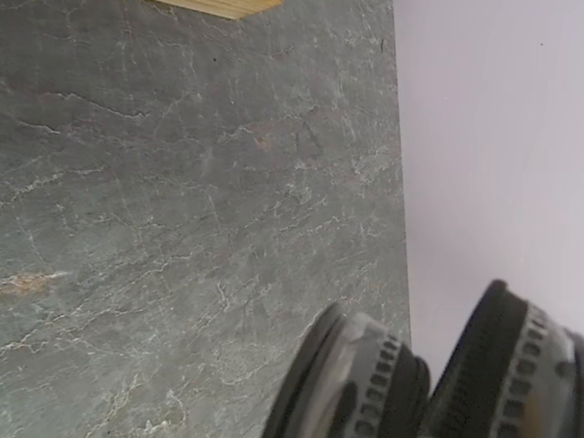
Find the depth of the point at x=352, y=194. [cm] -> approximately 64.0 centimetres
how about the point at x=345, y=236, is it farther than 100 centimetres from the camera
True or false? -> false
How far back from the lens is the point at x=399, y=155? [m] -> approximately 0.754 metres
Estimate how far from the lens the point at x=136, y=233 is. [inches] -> approximately 15.4 inches
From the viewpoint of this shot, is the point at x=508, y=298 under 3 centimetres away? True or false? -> false
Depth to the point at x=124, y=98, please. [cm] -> approximately 39.6 centimetres
